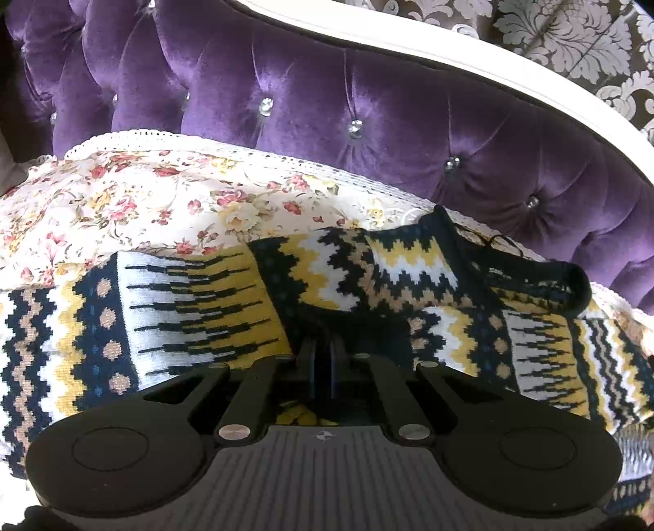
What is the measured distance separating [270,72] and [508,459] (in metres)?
0.309

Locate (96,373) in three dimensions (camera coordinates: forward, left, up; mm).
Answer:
(116, 114, -51)

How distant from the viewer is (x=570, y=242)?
24.6 centimetres

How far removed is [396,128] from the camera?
0.798 feet

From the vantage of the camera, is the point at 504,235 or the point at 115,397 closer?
the point at 115,397

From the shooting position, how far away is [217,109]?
260mm

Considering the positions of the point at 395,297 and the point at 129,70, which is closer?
the point at 395,297

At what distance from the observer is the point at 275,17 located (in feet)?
0.704

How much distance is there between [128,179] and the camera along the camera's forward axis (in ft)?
0.698

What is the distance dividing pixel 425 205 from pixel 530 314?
0.426ft

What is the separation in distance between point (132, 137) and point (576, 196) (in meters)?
0.461

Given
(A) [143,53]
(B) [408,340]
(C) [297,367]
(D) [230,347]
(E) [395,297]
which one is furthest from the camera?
(A) [143,53]

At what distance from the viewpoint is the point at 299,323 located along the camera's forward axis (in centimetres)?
16.2

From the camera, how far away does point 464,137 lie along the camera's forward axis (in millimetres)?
228

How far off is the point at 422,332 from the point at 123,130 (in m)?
0.353

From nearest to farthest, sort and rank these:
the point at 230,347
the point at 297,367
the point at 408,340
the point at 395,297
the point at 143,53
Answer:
the point at 297,367, the point at 230,347, the point at 408,340, the point at 395,297, the point at 143,53

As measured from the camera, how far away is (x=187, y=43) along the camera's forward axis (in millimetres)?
214

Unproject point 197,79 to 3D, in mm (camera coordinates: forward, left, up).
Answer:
(239, 125, 192)

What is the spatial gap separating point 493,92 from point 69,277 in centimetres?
36.3

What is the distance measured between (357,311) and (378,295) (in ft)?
0.064

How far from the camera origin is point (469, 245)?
0.764ft

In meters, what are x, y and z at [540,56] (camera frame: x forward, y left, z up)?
(0.187, -0.219, 0.217)
